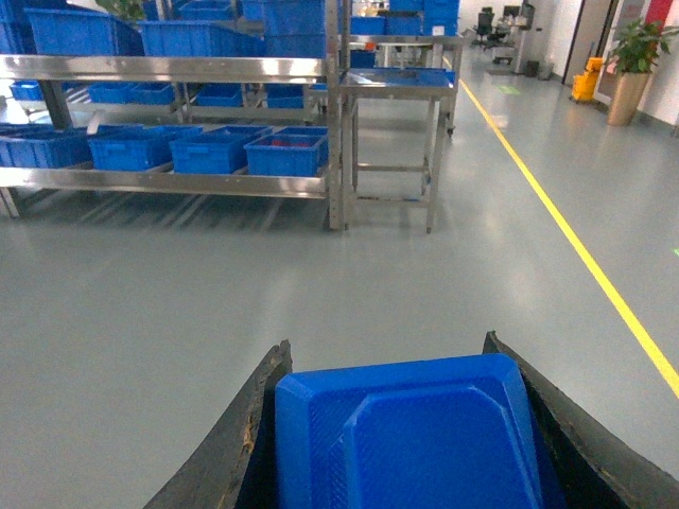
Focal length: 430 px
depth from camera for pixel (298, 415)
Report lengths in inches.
2.7 inches
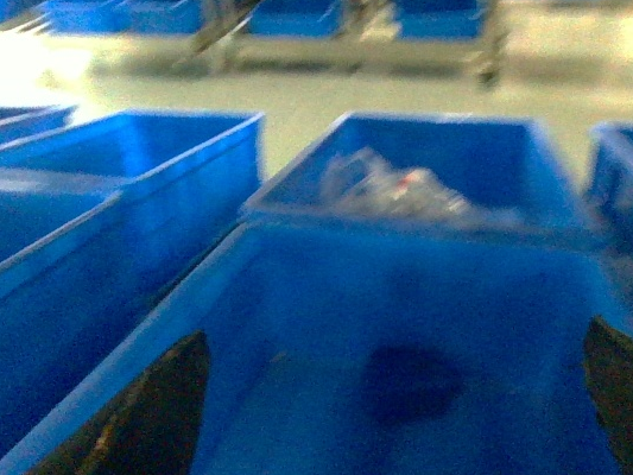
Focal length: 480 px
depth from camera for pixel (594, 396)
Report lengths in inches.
3.6 inches
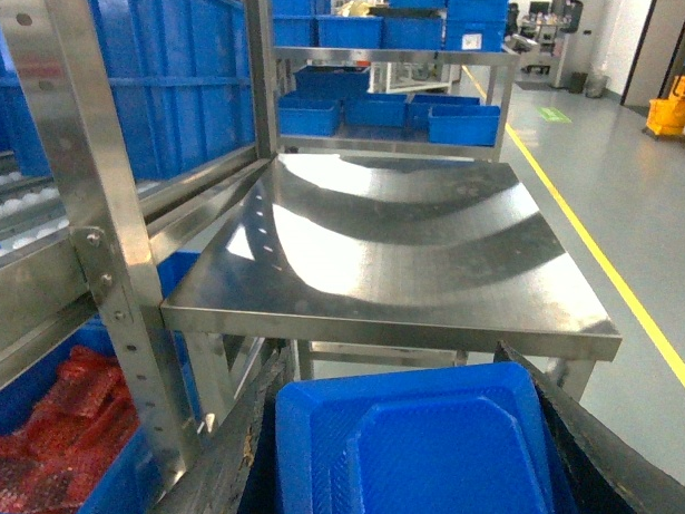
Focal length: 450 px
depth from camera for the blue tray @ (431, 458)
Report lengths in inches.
2.6 inches
